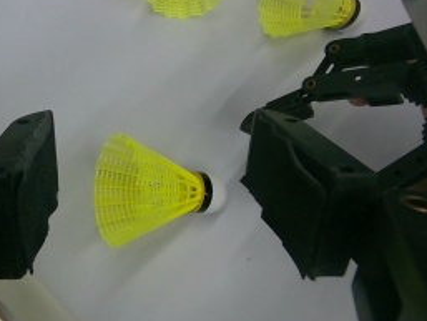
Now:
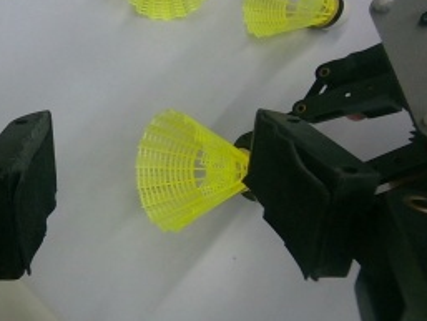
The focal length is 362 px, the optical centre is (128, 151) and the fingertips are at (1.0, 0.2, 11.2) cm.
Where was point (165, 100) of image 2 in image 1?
[175, 100]
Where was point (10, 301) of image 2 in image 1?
[25, 297]
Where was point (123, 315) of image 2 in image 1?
[134, 312]
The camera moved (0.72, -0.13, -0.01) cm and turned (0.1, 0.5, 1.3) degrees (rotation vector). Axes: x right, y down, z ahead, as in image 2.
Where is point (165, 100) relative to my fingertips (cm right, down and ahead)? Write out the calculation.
In image 1: (175, 100)
Lens distortion: small
Corrected for the turn = (175, 100) rotated by (-0.1, -0.5, -1.3) degrees = (171, 100)
Shift in x = 171 - 165 = 6 px, too small to triangulate
Depth by eye ≈ 26.6 cm
Right of the camera = (x - centre x) × depth / focal length = (165 - 128) × 26.6 / 362 = 2.7 cm
Down from the camera = (y - centre y) × depth / focal length = (100 - 151) × 26.6 / 362 = -3.7 cm
Offset = (right, down, depth) - fingertips = (2.7, -3.7, 26.6) - (1.0, 0.2, 11.2) = (1.7, -3.9, 15.4) cm
If I closed now, would that point be between the fingertips? no
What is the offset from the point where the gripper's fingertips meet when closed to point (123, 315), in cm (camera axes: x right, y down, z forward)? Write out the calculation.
In image 1: (134, 312)
Lens distortion: small
Corrected for the turn = (134, 312) rotated by (-0.1, -0.5, -1.3) degrees = (135, 313)
Shift in x = 135 - 123 = 12 px
Pixels from centre = 135 - 128 = 7 px
Depth = (focal length × move right - pixels from centre × move ahead) / shift = (362 × 0.72 - 7 × (-0.01)) / 12 = (260.64 - (-0.07)) / 12 = 260.71 / 12 = 21.7 cm
Right of the camera = (x - centre x) × depth / focal length = (123 - 128) × 21.7 / 362 = -0.3 cm
Down from the camera = (y - centre y) × depth / focal length = (315 - 151) × 21.7 / 362 = 9.8 cm
Offset = (right, down, depth) - fingertips = (-0.3, 9.8, 21.7) - (1.0, 0.2, 11.2) = (-1.3, 9.6, 10.5) cm
If I closed now, would that point be between the fingertips? no
